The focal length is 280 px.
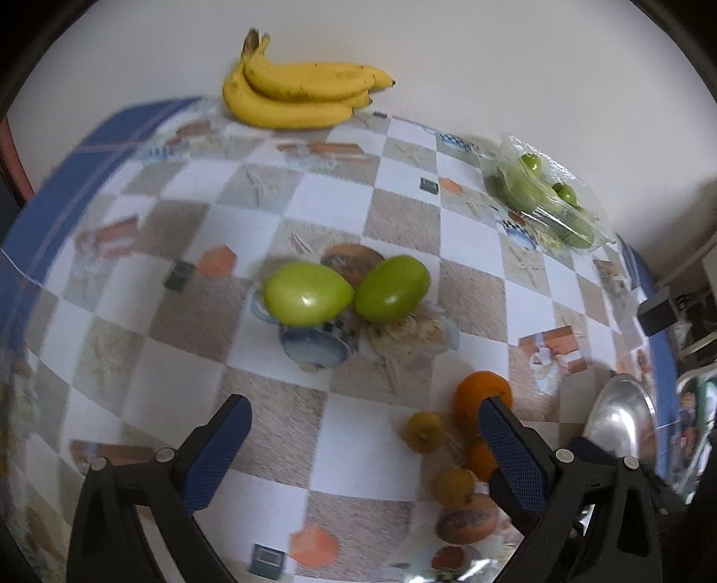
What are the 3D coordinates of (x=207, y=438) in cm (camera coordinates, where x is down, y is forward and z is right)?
(4.0, 7.2, -5.1)

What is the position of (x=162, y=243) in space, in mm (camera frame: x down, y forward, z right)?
(-58, 172, -161)

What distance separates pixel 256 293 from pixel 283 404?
0.075m

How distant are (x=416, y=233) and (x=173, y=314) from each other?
0.198m

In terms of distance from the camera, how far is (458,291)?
0.678 feet

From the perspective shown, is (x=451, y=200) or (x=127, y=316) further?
(x=451, y=200)

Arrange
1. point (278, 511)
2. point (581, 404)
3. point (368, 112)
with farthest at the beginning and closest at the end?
point (368, 112), point (581, 404), point (278, 511)

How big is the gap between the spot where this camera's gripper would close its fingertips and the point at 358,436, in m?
0.042

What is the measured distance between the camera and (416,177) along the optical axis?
0.256m

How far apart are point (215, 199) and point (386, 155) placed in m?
0.183

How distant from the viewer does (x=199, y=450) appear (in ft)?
0.220

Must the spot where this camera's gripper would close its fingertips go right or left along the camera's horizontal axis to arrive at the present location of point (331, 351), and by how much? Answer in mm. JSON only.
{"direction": "left", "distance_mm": 20}

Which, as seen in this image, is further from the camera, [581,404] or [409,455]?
[581,404]

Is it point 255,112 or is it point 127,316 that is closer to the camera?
point 127,316

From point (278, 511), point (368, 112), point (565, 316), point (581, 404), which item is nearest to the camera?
point (278, 511)

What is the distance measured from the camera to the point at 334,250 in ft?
0.652

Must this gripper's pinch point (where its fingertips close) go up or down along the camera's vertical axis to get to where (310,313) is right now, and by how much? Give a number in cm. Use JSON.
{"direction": "up", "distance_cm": 3.6}

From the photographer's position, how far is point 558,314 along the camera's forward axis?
224 millimetres

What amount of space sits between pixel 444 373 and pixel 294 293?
0.110 metres

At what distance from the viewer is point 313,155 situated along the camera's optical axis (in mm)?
241

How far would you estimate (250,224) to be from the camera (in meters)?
0.194

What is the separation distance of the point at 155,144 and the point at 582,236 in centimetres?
54.3

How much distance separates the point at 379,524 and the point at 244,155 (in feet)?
1.081

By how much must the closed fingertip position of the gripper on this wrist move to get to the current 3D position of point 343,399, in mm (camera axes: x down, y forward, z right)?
(15, 28, -11)

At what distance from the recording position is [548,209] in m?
0.246

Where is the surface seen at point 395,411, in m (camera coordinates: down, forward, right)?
(0.059, 0.162, 0.020)

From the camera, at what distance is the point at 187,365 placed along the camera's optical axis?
145 mm
